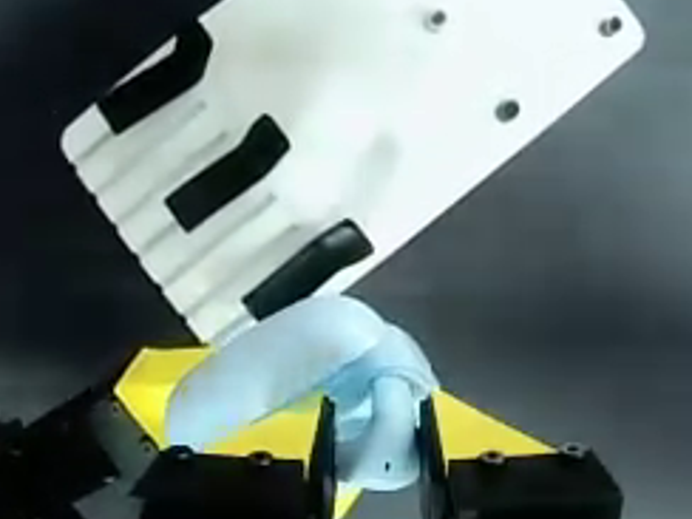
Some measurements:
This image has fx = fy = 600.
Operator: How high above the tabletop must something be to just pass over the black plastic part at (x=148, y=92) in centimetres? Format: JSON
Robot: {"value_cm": 3.8}
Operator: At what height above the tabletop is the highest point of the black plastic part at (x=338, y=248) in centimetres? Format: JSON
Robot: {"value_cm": 4.3}
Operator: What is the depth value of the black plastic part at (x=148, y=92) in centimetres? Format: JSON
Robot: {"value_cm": 27.5}
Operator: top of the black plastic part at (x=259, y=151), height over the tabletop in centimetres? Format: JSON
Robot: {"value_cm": 4.2}
